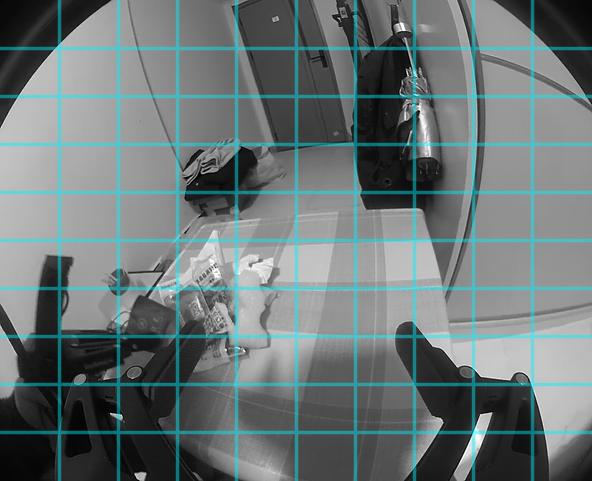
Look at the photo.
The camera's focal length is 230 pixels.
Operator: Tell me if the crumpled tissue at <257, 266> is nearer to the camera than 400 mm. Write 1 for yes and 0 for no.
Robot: 1
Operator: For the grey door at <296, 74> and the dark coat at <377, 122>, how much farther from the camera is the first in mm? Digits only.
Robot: 1410
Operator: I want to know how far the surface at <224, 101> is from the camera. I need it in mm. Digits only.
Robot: 1579
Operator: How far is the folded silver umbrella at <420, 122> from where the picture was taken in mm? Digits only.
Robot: 307
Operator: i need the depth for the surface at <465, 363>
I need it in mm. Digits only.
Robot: 472
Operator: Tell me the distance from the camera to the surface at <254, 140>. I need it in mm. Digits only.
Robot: 2134
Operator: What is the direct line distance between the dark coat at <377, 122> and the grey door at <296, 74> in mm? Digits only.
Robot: 2154
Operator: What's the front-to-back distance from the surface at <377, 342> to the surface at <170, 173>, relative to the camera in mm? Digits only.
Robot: 956
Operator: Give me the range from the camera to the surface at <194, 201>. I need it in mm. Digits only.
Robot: 1321
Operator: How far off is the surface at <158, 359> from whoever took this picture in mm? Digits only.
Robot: 69
